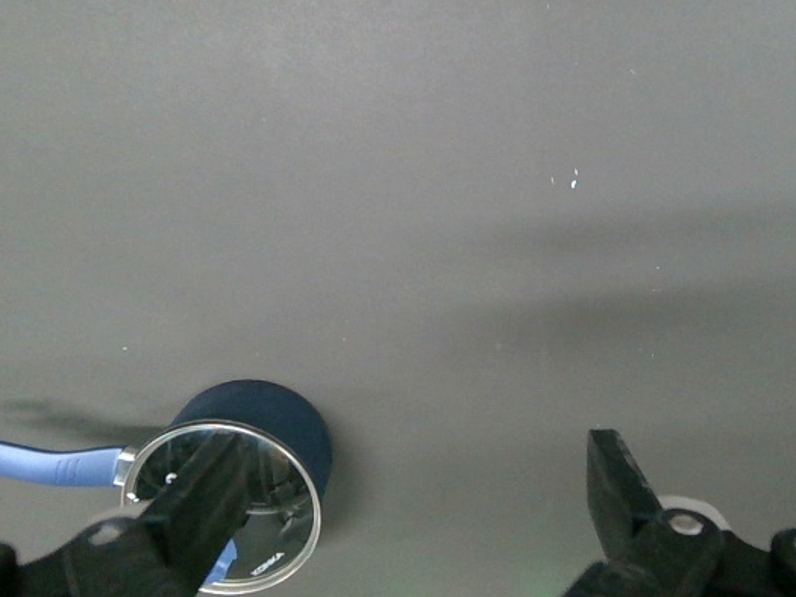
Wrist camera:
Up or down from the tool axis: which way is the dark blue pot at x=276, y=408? Down
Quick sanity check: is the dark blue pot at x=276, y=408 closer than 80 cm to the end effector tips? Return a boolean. True
